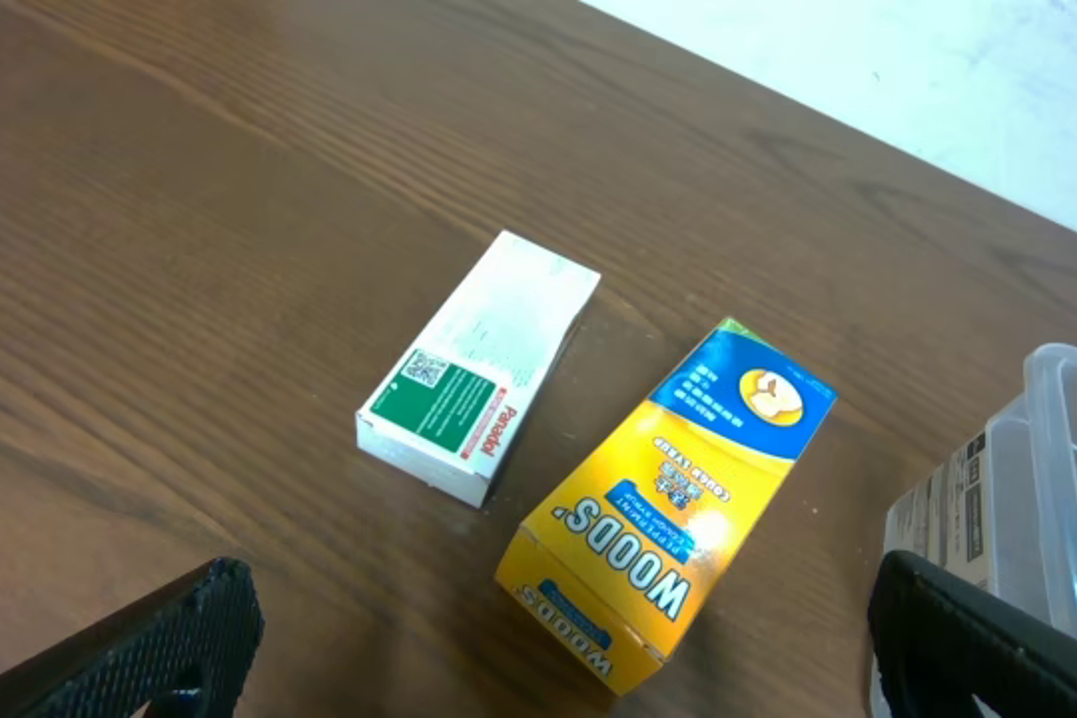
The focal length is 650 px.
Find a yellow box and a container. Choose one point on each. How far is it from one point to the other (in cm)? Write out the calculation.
Yellow box: at (627, 545), depth ~ 19.8 cm
Container: at (1044, 515), depth ~ 17.6 cm
Difference in the image plane ~ 11.3 cm
Depth difference = 19.8 - 17.6 = 2.2 cm
Straight-line distance = sqrt(difference in the image plane**2 + depth difference**2) = sqrt(11.3**2 + 2.2**2) = 11.5 cm
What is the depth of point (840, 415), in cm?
31.8
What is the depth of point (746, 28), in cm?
52.3
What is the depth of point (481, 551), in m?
0.23
